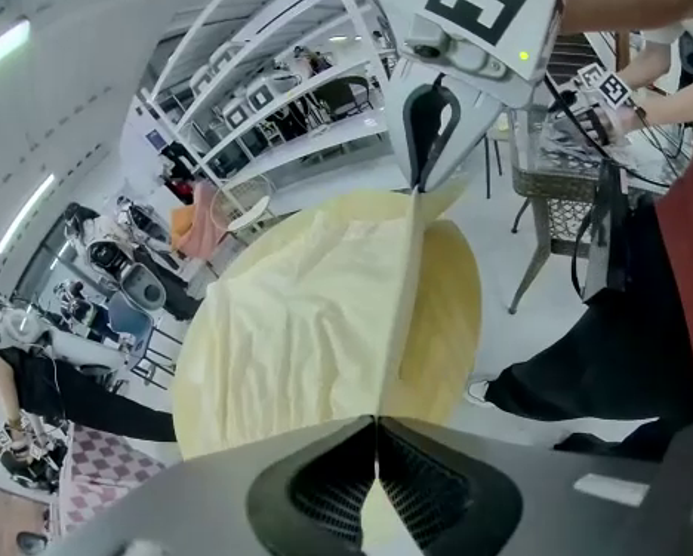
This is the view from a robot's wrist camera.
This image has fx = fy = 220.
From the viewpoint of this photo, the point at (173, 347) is 2.19 m away.
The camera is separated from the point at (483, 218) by 1.34 m.
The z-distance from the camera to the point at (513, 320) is 0.95 m.
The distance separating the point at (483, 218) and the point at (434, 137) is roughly 1.46 m.
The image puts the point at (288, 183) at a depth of 2.80 m.
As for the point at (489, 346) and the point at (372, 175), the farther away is the point at (372, 175).
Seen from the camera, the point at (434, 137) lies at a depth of 0.19 m.
